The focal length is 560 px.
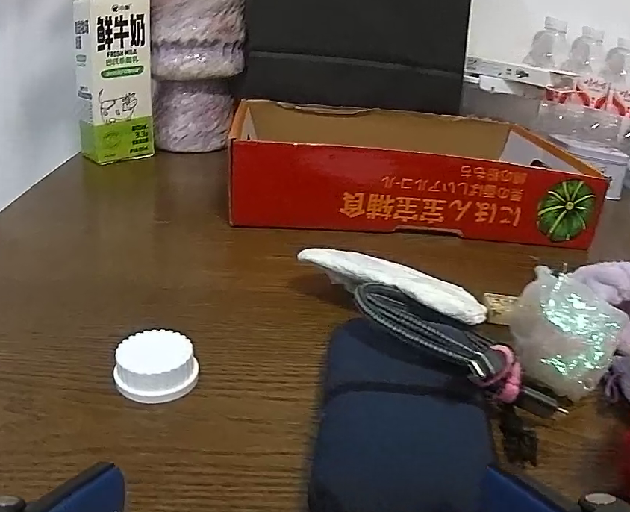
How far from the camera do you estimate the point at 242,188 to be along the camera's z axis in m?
0.426

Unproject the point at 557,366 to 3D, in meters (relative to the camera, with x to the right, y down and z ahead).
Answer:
(0.116, 0.050, 0.244)

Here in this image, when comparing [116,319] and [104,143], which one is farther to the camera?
[104,143]

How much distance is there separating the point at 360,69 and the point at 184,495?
1.781 ft

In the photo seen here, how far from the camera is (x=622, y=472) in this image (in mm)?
214

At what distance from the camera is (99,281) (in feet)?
1.138

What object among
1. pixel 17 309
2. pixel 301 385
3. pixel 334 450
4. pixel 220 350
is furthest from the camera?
pixel 17 309

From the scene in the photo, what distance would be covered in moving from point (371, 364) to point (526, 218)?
279 millimetres

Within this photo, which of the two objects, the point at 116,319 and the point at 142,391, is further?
the point at 116,319

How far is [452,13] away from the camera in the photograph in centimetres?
59.6

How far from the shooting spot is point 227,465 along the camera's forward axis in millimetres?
210

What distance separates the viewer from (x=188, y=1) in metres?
0.577

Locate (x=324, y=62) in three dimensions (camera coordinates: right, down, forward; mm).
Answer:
(11, -227, 625)

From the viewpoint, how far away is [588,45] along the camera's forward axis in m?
0.700

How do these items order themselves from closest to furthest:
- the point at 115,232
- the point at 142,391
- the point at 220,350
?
the point at 142,391
the point at 220,350
the point at 115,232

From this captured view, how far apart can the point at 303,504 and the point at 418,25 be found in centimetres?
56.5

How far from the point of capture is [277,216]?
1.442 feet

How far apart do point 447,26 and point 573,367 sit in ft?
1.591

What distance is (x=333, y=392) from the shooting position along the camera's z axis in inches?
8.82

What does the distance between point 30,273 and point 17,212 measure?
0.466 feet

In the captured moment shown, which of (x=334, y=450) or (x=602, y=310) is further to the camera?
(x=602, y=310)

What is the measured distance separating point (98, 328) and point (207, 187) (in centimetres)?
26.7

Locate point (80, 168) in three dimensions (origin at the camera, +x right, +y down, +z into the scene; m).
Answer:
(-0.265, -0.106, 0.594)
